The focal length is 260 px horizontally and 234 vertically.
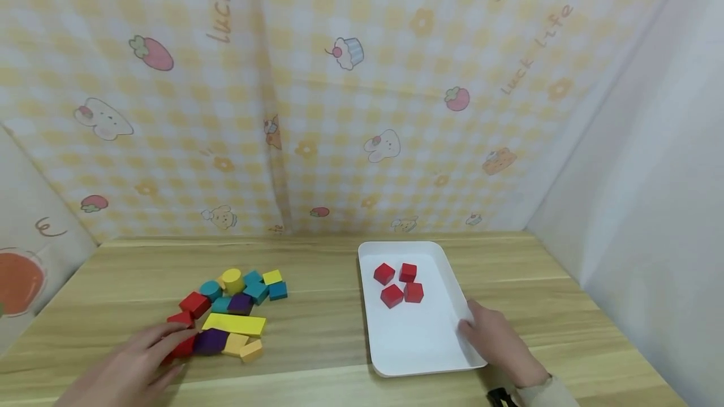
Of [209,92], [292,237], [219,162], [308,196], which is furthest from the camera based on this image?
[292,237]

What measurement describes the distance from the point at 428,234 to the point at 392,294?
0.807 ft

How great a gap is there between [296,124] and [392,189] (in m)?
0.239

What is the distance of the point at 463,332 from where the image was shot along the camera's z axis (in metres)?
0.437

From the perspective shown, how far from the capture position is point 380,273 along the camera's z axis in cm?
52.5

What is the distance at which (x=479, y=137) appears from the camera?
0.501m

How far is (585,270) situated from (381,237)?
0.449 m

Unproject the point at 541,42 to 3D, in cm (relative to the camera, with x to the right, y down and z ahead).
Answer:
(26.8, -27.5, 40.5)

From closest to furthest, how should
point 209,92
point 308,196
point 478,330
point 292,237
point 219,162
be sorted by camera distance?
point 209,92, point 478,330, point 219,162, point 308,196, point 292,237

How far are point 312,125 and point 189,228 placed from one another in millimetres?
386

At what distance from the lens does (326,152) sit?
0.444 m

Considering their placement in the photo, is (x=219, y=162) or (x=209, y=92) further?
(x=219, y=162)

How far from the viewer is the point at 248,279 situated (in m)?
0.487

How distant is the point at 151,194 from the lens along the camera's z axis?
486 mm

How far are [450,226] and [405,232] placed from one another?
0.121 metres

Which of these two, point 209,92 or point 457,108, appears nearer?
point 209,92

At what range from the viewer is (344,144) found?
442 millimetres

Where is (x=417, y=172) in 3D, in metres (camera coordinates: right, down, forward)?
(0.102, -0.068, 0.529)

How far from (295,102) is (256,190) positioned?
0.215 meters

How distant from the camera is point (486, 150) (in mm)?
526

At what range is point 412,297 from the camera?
494 mm

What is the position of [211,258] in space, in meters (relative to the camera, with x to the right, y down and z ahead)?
(-0.308, 0.123, 0.524)

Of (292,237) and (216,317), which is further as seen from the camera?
(292,237)
